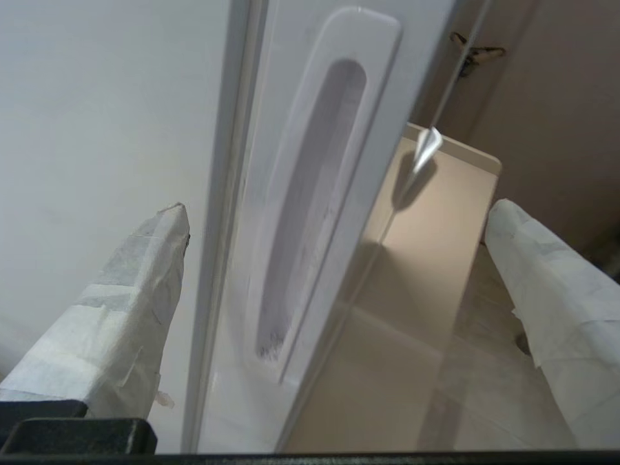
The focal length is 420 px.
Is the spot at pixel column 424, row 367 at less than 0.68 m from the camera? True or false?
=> true
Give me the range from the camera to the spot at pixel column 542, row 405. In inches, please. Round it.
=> about 57 in
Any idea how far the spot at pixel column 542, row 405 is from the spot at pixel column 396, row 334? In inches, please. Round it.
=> about 52 in
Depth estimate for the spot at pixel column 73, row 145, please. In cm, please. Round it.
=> about 16 cm
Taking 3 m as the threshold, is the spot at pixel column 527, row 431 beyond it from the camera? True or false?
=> false
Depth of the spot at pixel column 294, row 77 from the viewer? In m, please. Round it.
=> about 0.11 m
